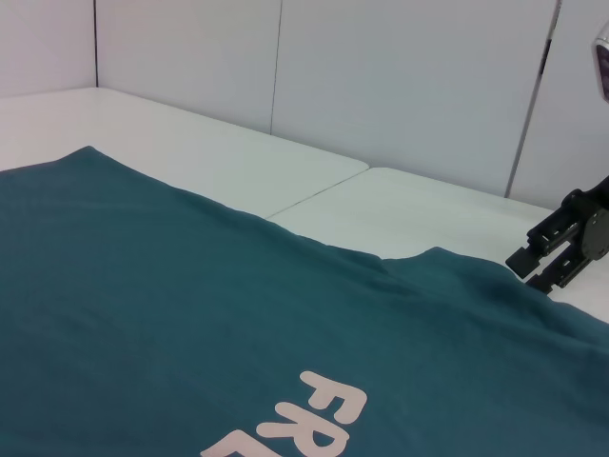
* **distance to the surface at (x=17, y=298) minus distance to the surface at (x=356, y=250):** -5.8 inches
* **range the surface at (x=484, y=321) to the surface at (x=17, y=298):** 14.1 inches
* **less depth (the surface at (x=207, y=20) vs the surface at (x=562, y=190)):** The surface at (x=562, y=190)
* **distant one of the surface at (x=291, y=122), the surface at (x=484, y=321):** The surface at (x=291, y=122)
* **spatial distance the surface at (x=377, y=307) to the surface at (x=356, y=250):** 4.6 inches
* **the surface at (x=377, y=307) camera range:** 18.7 inches
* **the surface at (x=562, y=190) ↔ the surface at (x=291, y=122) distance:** 16.2 inches
